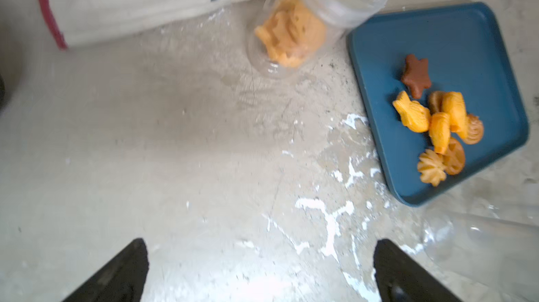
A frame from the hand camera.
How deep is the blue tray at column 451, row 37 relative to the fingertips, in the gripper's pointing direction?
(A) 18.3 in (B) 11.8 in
(B) 11.8 in
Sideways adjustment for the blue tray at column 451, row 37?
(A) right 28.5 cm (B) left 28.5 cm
(A) right 28.5 cm
